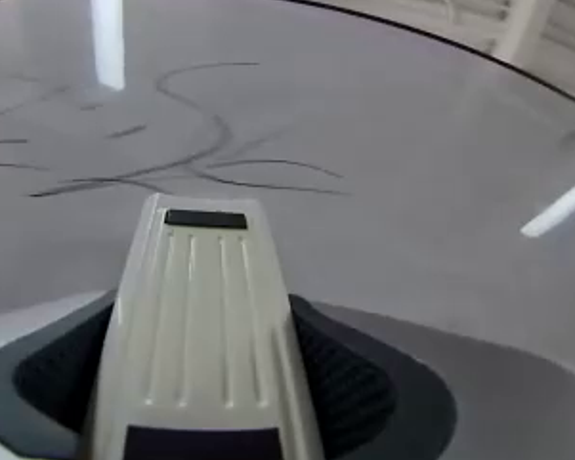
Find which of the spot at pixel <222, 96> and the spot at pixel <85, 126> lies farther from the camera.
the spot at pixel <222, 96>

What's the depth of the spot at pixel <54, 146> in this frame?
5.5 inches

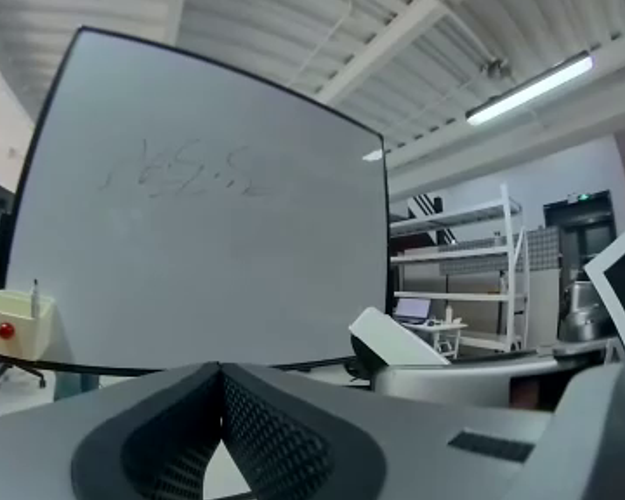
Find which of the spot at pixel <304, 200> and the spot at pixel <169, 210> lies farther from the camera.
the spot at pixel <304, 200>

What's the depth of the spot at pixel <342, 433> in this frame?
2.5 inches

